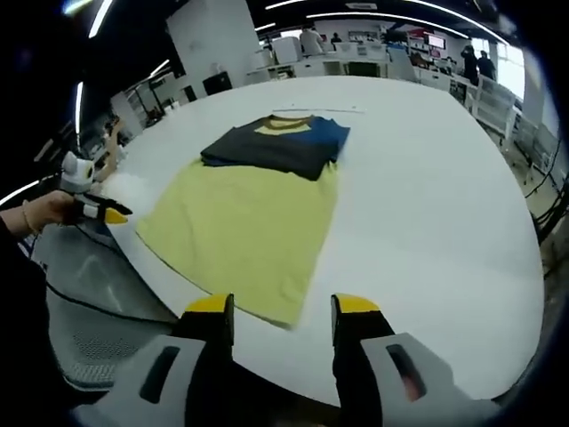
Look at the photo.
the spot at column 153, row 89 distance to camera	369.9 cm
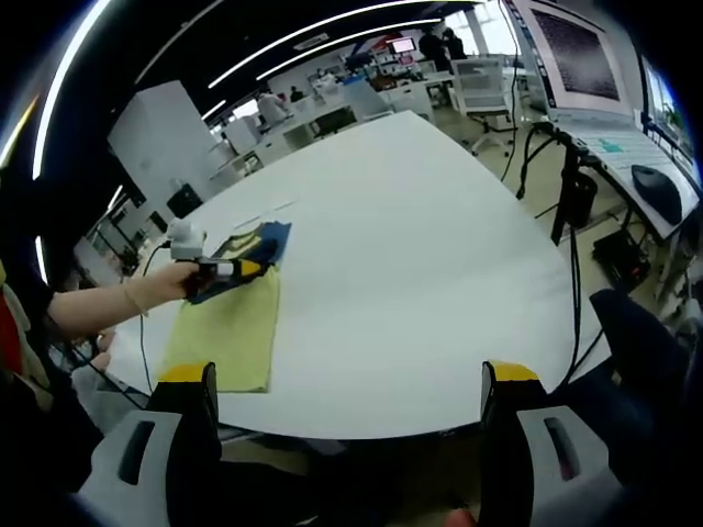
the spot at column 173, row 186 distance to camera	241.0 cm
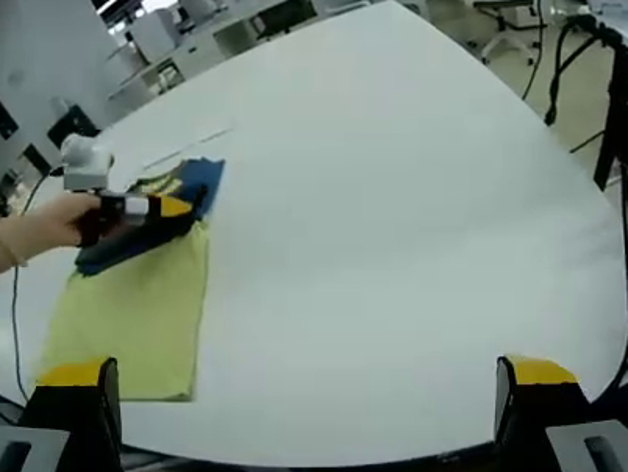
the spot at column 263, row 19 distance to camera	280.6 cm
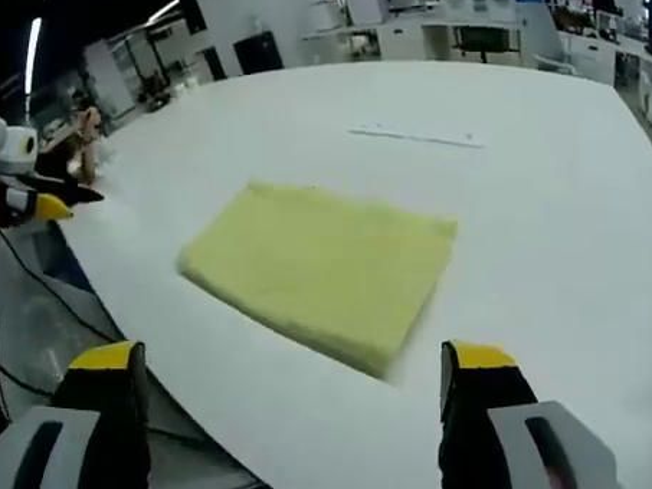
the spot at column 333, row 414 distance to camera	24.6 cm
